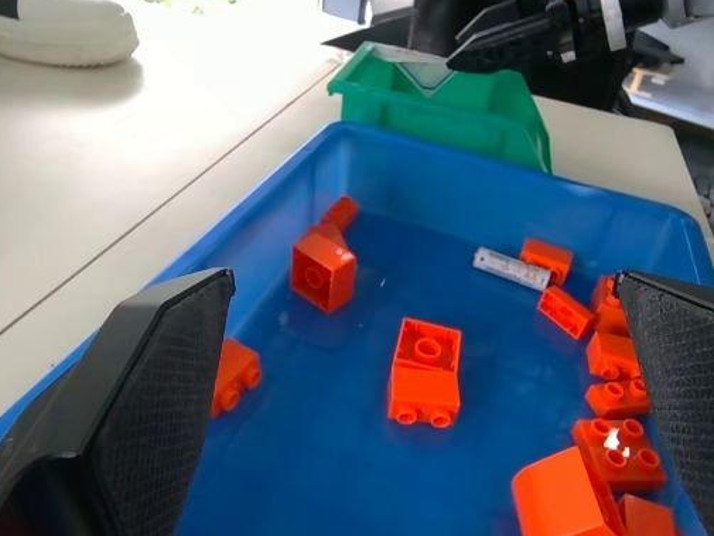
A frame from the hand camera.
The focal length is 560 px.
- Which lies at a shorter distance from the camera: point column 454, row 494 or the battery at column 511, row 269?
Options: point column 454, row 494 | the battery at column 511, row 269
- point column 454, row 494
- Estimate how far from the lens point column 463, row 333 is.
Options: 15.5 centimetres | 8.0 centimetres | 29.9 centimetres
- 29.9 centimetres
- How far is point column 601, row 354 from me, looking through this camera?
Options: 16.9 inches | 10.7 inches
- 10.7 inches
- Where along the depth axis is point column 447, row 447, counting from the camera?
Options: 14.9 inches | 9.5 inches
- 9.5 inches
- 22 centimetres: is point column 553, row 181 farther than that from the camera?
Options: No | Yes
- Yes
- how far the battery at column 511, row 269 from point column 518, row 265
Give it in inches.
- 0.2 inches
